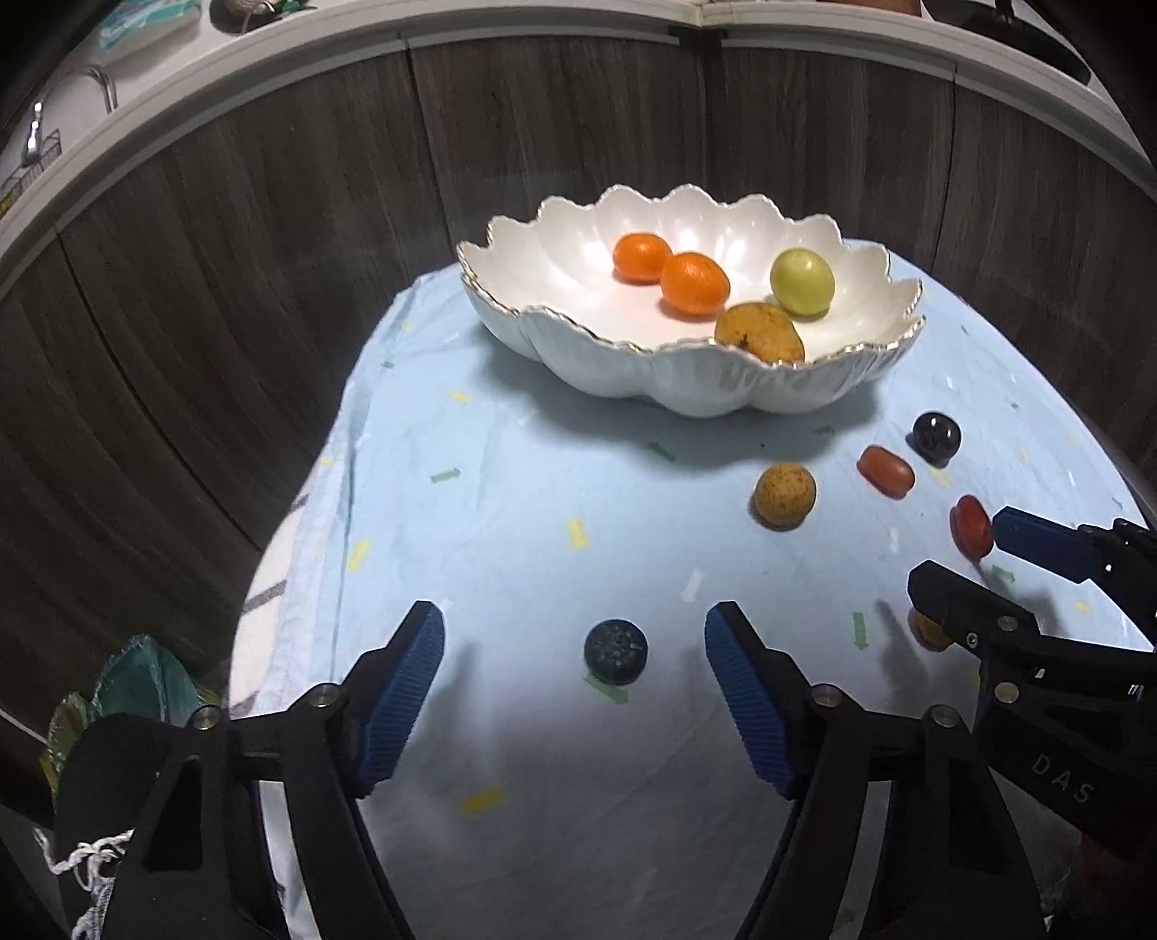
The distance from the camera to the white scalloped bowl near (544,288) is 28.9 centimetres.
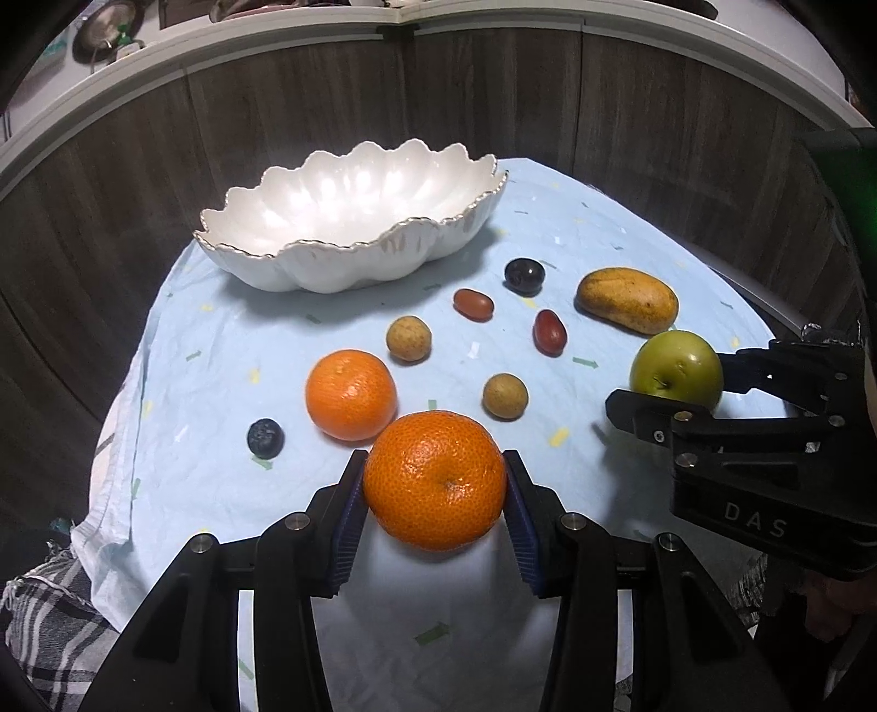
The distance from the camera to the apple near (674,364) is 11.5 centimetres.
